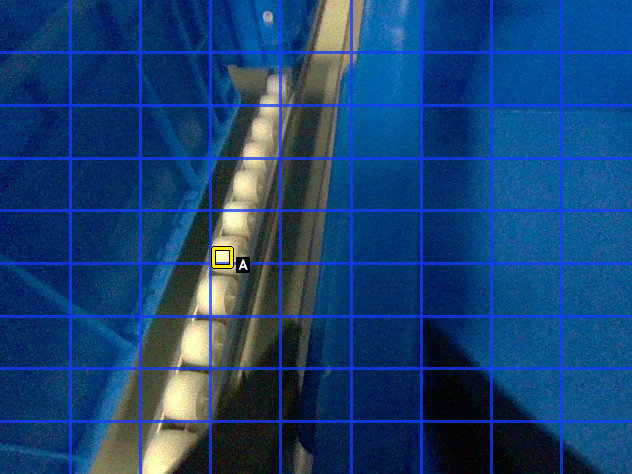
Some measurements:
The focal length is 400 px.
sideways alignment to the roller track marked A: Left: 8.8 cm.
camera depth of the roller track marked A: 31.3 cm.
